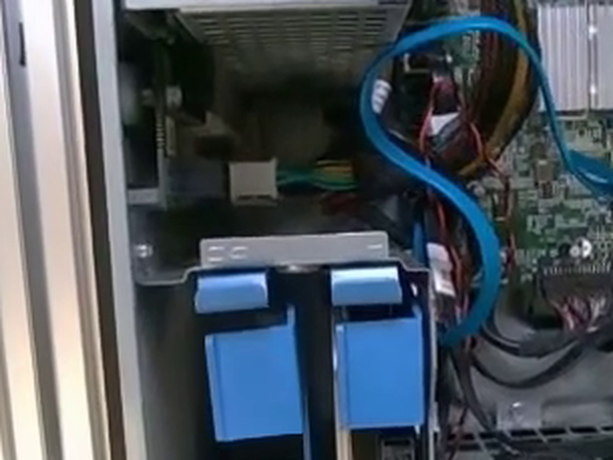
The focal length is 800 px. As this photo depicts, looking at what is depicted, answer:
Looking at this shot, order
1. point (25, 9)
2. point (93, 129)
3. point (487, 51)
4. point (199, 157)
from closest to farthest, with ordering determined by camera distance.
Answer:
point (93, 129) → point (199, 157) → point (487, 51) → point (25, 9)

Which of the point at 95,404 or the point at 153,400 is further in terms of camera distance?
the point at 95,404

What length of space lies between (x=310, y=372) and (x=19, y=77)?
0.212 m

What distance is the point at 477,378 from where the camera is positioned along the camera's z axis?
335 millimetres

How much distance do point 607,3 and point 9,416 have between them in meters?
0.303

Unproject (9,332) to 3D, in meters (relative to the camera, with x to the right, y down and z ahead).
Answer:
(-0.127, 0.044, 0.347)

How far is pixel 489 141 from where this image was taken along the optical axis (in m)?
0.265

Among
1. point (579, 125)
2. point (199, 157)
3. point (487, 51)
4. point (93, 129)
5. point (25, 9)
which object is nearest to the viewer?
point (93, 129)

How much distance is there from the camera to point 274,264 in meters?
0.188

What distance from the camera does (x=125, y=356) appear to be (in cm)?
17.8

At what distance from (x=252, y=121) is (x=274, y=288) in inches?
5.02

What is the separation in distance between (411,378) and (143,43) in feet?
0.335

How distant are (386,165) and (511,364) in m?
0.118

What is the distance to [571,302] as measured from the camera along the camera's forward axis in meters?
0.318

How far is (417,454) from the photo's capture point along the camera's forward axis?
194 mm

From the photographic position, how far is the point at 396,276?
18.5 cm

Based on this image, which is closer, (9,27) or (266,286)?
(266,286)

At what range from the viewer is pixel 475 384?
0.334 meters

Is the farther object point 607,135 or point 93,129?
point 607,135

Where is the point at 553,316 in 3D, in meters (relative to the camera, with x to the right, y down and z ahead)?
(0.102, 0.036, 0.322)

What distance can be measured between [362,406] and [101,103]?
91 millimetres

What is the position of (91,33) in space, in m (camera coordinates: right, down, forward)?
(-0.046, -0.042, 0.177)

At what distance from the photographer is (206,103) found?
0.717 feet
